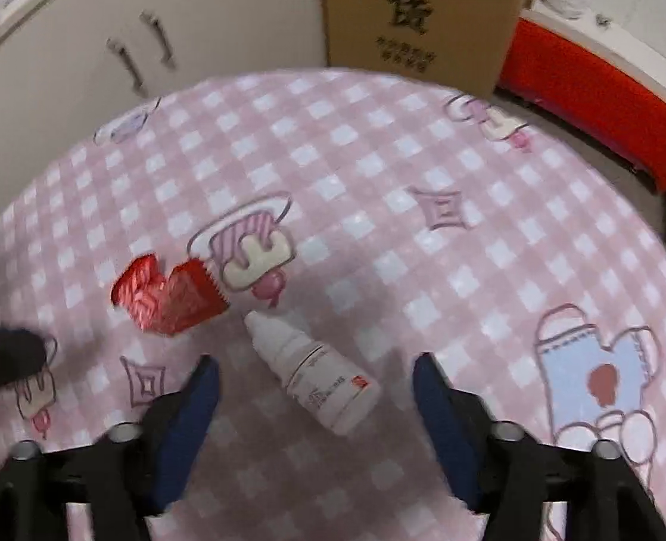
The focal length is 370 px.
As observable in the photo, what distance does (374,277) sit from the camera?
0.159 m

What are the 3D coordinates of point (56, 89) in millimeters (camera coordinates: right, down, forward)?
(-361, -239, 337)

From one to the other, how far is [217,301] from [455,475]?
0.120 metres

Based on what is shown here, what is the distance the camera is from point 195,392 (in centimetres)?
9.4

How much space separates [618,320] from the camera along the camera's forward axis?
145mm

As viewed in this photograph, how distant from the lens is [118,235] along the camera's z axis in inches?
6.78

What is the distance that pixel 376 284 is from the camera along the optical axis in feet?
0.518

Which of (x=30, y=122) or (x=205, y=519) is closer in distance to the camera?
(x=205, y=519)

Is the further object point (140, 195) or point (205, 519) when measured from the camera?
point (140, 195)

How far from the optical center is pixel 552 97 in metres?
0.955

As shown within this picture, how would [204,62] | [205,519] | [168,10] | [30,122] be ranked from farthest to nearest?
[204,62] > [168,10] > [30,122] > [205,519]

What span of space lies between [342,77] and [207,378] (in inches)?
7.36

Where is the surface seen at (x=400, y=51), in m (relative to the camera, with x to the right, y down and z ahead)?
(0.169, -0.535, 0.778)

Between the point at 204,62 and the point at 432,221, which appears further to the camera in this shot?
the point at 204,62

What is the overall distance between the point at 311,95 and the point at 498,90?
4.100 ft

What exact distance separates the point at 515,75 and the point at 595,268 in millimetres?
1126

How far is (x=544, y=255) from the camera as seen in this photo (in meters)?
0.159

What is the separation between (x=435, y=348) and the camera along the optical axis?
5.78 inches

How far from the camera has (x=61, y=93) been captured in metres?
0.347

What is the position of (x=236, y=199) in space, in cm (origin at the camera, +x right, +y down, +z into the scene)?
(-4.8, -3.5, 17.6)

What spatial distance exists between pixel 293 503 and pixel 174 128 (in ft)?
0.688

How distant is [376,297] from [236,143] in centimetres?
11.3

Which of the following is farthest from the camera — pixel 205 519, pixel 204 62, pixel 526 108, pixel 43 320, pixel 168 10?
pixel 526 108
